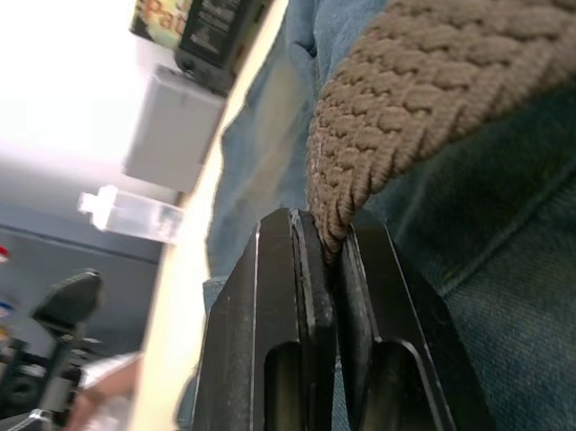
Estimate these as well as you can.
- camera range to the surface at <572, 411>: 3 inches
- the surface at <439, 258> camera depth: 4 inches
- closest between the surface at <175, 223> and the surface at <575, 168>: the surface at <575, 168>
